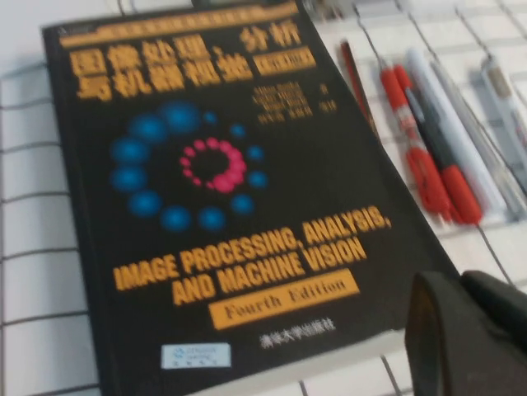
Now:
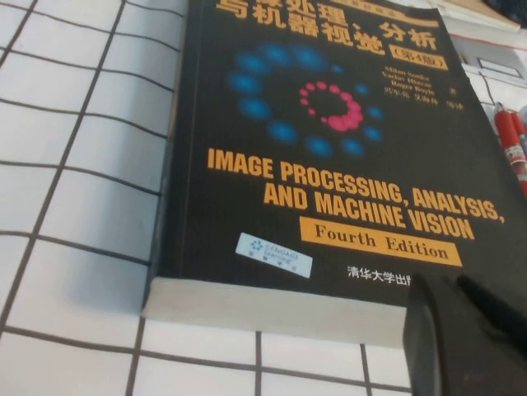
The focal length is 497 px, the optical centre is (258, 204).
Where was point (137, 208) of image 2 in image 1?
[76, 336]
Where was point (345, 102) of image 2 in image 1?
[225, 154]
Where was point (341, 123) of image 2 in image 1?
[226, 181]
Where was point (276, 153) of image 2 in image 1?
[174, 245]
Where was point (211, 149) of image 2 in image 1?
[115, 269]
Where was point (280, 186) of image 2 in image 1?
[185, 280]
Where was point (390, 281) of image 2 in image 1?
[300, 336]
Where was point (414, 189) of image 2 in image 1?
[304, 224]
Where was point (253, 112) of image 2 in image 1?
[143, 209]
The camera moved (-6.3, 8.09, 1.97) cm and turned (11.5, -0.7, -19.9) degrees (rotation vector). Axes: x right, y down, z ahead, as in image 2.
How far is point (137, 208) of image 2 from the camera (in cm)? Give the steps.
Match in image 1: (76, 336)
Lens distortion: small
Without the rotation = (76, 336) rotated by (-11.5, 0.7, 19.9) degrees = (18, 371)
Shift in y = 371 - 208 = 163 px
Pixels from centre = 371 - 204 = 167 px
Depth = (focal length · move down - pixels from centre · move ahead) / shift = (497 · 8.09 - 167 · 1.97) / 163 = (4020.73 - 328.99) / 163 = 3691.74 / 163 = 22.6 cm
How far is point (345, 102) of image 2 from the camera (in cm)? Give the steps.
Match in image 1: (225, 154)
Lens distortion: small
Without the rotation = (225, 154) rotated by (-11.5, 0.7, 19.9) degrees = (233, 245)
Shift in y = 245 - 102 = 143 px
Pixels from centre = 245 - 204 = 41 px
Depth = (focal length · move down - pixels from centre · move ahead) / shift = (497 · 8.09 - 41 · 1.97) / 143 = (4020.73 - 80.77) / 143 = 3939.96 / 143 = 27.6 cm
